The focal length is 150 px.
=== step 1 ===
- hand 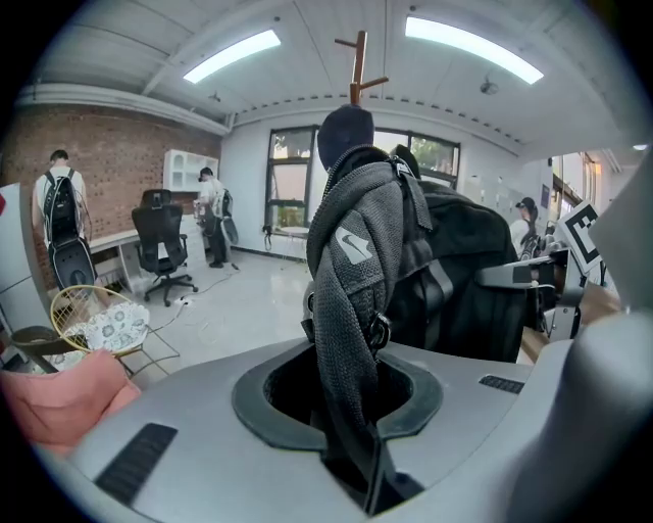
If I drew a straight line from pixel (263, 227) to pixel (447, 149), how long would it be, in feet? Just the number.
12.0
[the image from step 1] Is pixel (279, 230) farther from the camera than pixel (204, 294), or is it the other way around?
pixel (279, 230)
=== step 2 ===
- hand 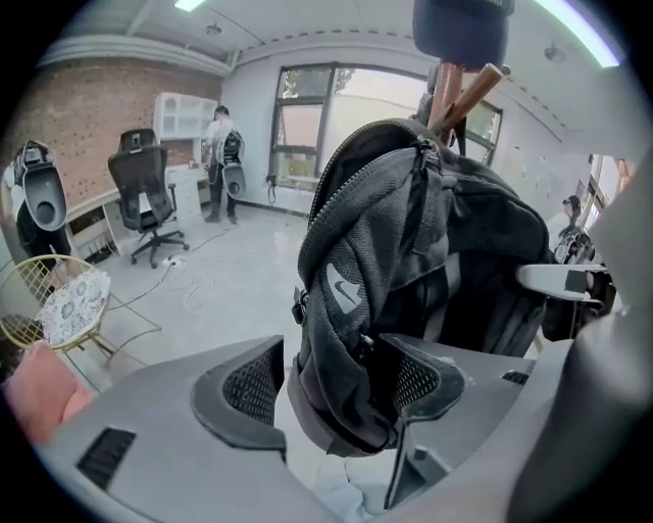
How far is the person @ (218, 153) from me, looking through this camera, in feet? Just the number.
4.8
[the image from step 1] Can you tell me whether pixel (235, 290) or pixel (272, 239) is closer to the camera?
pixel (235, 290)
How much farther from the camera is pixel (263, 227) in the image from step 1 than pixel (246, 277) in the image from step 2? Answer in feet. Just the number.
5.5
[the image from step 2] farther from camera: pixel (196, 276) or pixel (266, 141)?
pixel (266, 141)
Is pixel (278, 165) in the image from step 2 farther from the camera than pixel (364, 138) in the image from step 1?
Yep.
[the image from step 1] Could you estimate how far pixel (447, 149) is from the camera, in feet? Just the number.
6.3
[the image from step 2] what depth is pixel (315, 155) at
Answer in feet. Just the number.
7.1
